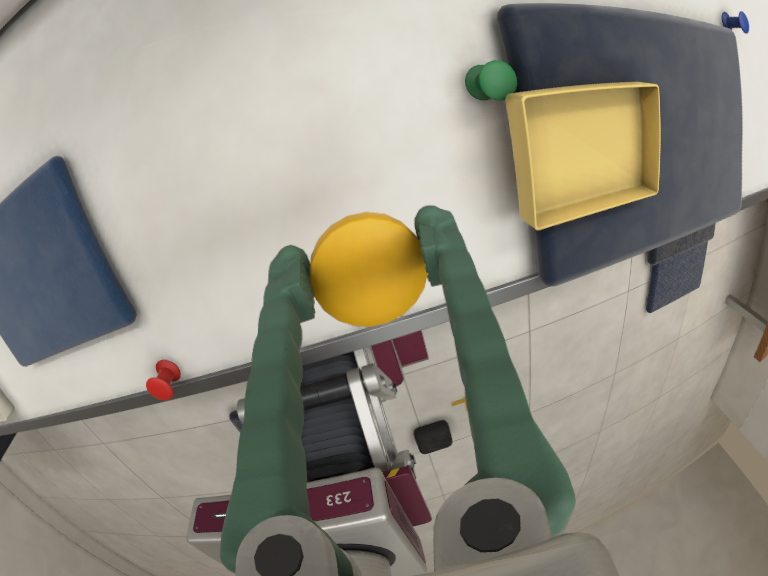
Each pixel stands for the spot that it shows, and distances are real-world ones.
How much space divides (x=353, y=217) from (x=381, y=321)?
0.053 metres

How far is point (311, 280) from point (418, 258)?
50 millimetres

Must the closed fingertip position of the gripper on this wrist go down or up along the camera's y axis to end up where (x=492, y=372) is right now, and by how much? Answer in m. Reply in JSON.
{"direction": "down", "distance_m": 0.037}

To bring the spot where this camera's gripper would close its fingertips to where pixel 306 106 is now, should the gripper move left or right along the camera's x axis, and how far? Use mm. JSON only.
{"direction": "left", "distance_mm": 68}

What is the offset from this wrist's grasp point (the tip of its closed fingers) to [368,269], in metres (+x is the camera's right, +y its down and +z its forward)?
(0.003, 0.010, -0.013)

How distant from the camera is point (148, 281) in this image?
38.0cm

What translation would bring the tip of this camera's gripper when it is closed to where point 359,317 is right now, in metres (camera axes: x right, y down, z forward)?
(-0.002, 0.033, -0.002)

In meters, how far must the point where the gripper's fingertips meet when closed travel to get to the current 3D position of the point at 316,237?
0.232

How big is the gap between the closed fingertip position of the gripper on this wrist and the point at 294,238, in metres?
0.236

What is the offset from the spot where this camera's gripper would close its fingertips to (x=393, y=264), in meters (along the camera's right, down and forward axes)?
(0.014, 0.008, -0.012)

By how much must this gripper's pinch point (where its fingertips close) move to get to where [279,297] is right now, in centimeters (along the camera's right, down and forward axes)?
(-3.1, 2.2, -3.7)

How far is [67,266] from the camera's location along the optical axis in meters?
0.322

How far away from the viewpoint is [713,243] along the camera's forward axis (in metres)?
1.476

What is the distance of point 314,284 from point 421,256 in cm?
5.1

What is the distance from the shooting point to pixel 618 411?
200.8cm

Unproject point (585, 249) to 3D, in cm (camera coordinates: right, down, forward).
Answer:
(25.7, -4.9, 40.4)

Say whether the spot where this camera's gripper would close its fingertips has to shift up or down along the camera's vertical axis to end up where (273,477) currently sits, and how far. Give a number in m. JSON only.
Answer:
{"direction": "down", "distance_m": 0.057}

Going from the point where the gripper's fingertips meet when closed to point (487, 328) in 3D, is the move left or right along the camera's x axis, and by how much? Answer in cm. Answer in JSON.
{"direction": "right", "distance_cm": 3.6}

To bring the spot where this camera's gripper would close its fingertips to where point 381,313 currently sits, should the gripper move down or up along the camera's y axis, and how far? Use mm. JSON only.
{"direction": "down", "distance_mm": 31}

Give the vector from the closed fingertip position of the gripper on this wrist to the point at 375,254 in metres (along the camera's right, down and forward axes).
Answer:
(0.006, 0.004, -0.016)
